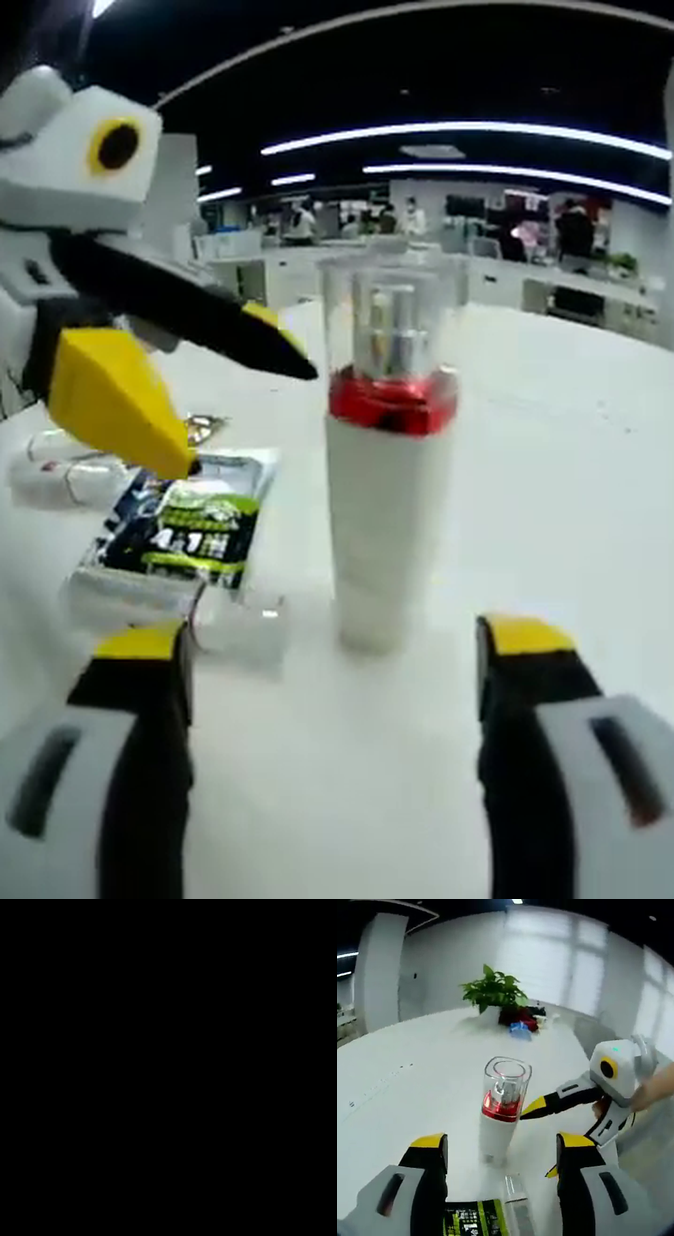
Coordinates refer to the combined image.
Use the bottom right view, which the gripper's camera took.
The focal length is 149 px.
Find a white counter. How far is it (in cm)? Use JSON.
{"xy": [385, 1095], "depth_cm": 27.3}
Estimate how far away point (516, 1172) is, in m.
0.190
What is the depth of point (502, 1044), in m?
0.620
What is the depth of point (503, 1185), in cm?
17.0
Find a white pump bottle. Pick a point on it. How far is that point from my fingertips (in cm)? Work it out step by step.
Where the fingertips would meet: pixel (495, 1129), depth ~ 12.4 cm
White pump bottle: pixel (501, 1113), depth ~ 13.1 cm
Ahead = object depth - fingertip depth = 13.1 - 12.4 = 0.7 cm
Right of the fingertips ~ 0.5 cm
Down from the fingertips ~ -1.3 cm
Total distance = sqrt(ahead**2 + right**2 + down**2) = sqrt(0.7**2 + 0.5**2 + (-1.3)**2) = 1.6 cm
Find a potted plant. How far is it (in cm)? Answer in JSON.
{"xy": [496, 994], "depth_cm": 70.3}
